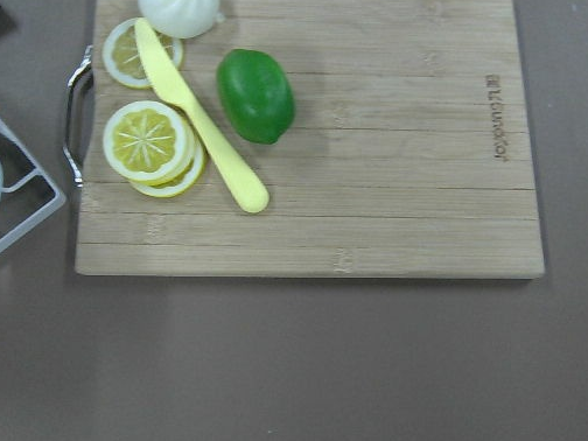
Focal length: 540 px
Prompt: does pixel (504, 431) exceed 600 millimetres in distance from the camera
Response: No.

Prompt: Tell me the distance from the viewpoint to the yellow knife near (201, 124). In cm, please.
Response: 39.6 centimetres.

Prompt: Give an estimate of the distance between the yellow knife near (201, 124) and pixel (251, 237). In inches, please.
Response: 3.6 inches.

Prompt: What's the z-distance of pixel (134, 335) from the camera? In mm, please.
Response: 382 millimetres.

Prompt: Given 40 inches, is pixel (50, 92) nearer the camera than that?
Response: Yes.

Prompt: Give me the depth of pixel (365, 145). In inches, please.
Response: 16.0 inches.

